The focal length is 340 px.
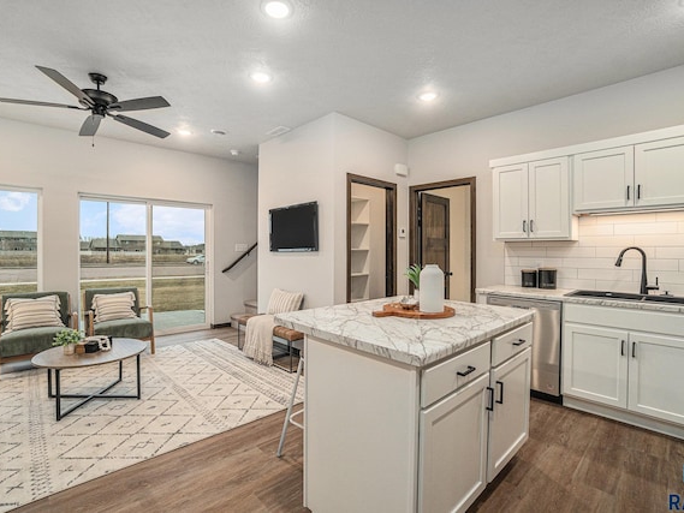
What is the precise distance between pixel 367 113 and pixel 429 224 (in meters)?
1.84

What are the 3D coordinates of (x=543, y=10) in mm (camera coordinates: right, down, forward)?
(1294, -1581, 2198)

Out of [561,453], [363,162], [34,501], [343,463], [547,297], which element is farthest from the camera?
[363,162]

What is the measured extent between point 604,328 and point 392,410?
2271 mm

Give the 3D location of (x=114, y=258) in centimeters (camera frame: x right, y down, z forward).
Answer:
(-336, 3, 498)

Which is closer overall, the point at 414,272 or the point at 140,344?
the point at 414,272

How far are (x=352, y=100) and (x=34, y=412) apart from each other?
400cm

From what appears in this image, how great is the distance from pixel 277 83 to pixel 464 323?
2.72 m

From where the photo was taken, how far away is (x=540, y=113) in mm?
3579

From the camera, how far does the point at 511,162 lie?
136 inches

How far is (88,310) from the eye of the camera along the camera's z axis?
427 centimetres

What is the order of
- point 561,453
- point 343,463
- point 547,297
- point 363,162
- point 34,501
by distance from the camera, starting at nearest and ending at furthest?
1. point 343,463
2. point 34,501
3. point 561,453
4. point 547,297
5. point 363,162

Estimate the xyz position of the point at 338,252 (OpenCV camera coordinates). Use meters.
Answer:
(-0.04, -0.04, 3.91)

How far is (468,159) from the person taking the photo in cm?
415

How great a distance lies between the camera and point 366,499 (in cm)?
142

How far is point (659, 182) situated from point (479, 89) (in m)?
1.65

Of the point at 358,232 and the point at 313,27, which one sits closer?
the point at 313,27

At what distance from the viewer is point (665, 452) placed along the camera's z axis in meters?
2.30

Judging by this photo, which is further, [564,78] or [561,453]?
[564,78]

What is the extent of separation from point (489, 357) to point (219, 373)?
9.79 ft

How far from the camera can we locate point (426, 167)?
4553 millimetres

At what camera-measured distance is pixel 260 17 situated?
7.38 feet

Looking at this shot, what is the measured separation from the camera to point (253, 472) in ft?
6.82
